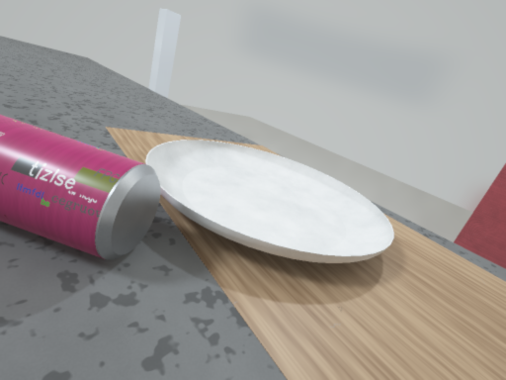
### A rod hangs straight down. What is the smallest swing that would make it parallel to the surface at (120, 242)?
0 degrees

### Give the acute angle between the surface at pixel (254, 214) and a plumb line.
90 degrees

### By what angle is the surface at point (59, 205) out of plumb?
16 degrees

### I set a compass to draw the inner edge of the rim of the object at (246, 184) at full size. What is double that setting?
0.236 meters

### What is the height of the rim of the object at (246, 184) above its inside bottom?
0.022 meters

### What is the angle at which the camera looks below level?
21 degrees

